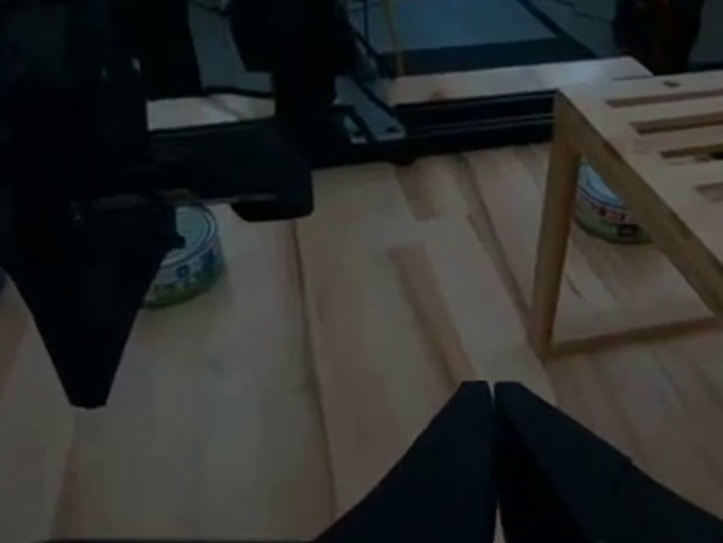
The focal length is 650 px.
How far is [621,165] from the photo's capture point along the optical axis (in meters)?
0.257

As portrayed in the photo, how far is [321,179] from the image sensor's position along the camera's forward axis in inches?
22.99

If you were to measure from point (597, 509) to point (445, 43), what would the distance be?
3.069 metres

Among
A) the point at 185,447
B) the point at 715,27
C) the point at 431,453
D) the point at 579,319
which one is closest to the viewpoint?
the point at 431,453

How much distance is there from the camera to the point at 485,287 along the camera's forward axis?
1.488 ft

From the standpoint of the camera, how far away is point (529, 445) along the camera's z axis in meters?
0.077

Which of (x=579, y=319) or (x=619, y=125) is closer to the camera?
(x=619, y=125)

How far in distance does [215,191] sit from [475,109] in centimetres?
45.0

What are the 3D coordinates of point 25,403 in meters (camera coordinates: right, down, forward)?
(-0.196, 0.078, 0.399)

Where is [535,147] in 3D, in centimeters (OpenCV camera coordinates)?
(16.7, -11.8, 60.8)

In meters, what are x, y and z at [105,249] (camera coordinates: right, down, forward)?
(-0.098, -0.008, 0.262)

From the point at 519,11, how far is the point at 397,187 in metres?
3.042

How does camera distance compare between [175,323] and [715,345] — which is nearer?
[715,345]

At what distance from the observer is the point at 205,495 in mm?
338

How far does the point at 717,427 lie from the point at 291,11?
0.418 metres

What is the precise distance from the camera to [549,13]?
125.39 inches

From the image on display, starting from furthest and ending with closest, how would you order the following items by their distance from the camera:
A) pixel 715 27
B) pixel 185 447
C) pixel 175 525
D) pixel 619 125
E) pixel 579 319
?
pixel 715 27
pixel 579 319
pixel 185 447
pixel 175 525
pixel 619 125

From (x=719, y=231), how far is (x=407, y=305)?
0.252 m

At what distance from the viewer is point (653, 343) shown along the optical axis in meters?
0.398

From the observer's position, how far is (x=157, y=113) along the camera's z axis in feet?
2.278

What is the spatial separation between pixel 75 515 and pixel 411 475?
321 millimetres

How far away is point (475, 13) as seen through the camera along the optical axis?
3230 mm

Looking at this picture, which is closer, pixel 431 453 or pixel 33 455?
pixel 431 453
